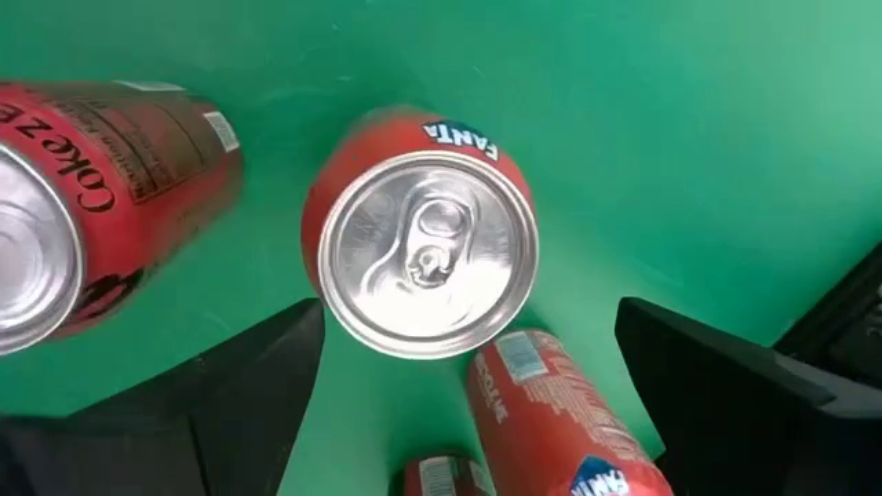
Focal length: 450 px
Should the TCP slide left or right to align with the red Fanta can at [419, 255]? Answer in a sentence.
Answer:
Horizontally, the red Fanta can at [419, 255] is offset from the gripper to the left.
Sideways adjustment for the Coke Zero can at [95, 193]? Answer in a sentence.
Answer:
The left/right gap between the gripper fingers and the Coke Zero can at [95, 193] measures 8.9 centimetres to the left.
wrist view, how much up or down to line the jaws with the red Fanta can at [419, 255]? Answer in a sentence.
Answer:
The TCP, moving up or down in the tool frame to center on the red Fanta can at [419, 255], needs to go 1.4 centimetres up.
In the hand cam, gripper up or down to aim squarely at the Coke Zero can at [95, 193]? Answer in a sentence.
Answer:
As shown by the wrist cam, the gripper reaches the Coke Zero can at [95, 193] in aim by moving up.
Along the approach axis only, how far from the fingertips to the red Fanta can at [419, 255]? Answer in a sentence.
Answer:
Ignoring sideways offset, the red Fanta can at [419, 255] is ahead of the fingertips along the gripper's pointing direction by 0.7 centimetres.
